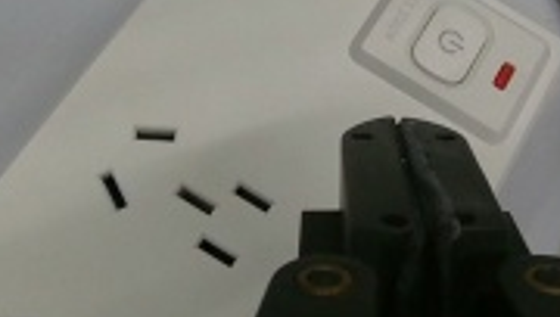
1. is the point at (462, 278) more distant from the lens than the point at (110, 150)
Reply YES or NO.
NO.
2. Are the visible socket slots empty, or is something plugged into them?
They are empty.
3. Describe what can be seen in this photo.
A white power strip lies at an angle, with five dark socket slots and a button marked with a power symbol beside a small red indicator. The robot's black gripper reaches in from the bottom right, covering part of the strip. The background is plain and greyish.
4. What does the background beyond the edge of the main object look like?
A plain, greyish surface.
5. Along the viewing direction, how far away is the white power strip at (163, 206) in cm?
Approximately 13 cm.
